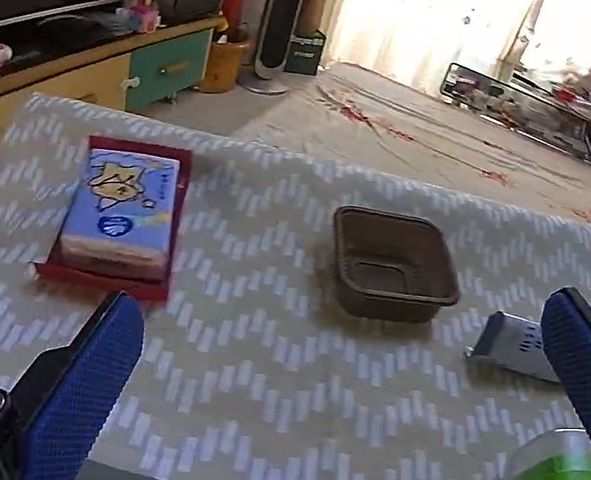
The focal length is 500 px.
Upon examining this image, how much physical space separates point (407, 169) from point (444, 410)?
4.726 feet

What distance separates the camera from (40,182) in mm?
275

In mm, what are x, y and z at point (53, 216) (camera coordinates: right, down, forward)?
(-138, -9, 261)

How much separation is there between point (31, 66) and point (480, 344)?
132.1 cm

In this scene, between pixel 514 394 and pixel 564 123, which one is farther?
pixel 564 123

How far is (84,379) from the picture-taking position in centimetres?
8.4

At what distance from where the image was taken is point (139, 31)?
153.1 centimetres

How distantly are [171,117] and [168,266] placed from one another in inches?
67.66

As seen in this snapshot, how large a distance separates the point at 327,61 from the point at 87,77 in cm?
164.2

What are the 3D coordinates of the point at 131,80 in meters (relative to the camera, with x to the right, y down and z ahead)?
(-0.573, -0.529, 1.592)

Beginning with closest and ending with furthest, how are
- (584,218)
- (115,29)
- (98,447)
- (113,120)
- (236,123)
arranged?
(98,447)
(113,120)
(115,29)
(584,218)
(236,123)

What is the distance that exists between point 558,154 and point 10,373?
242.6 cm

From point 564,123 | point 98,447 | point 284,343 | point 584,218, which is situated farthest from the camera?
point 564,123

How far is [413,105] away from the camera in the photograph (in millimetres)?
2172

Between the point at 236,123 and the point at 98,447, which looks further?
the point at 236,123

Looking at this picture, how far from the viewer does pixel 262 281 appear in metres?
0.270

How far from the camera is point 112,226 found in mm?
230

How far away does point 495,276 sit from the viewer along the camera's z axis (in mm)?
315

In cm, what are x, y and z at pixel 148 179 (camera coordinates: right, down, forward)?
(-8.0, -3.1, 26.2)

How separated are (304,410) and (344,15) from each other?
276.2cm

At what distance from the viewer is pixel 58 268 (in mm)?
222

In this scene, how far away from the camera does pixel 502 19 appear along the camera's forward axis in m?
2.323
